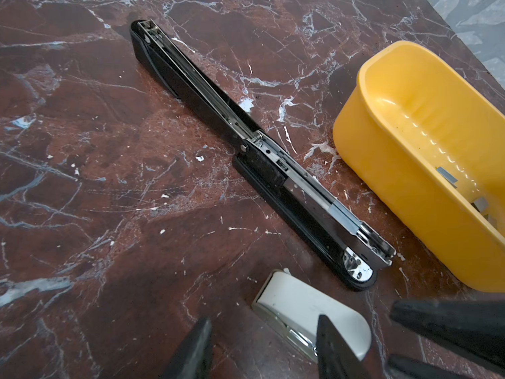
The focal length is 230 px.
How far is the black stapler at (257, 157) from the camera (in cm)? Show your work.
Actual span ≈ 27.2 cm
Edges: (130, 34), (377, 273)
Apparent span = √((377 - 130)² + (273 - 34)²) = 344 px
Distance = focal length × actual span / apparent span = 230 × 27.2 / 344 = 18.2 cm
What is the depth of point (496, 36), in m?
0.497
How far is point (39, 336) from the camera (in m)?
0.122
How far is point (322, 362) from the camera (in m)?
0.084
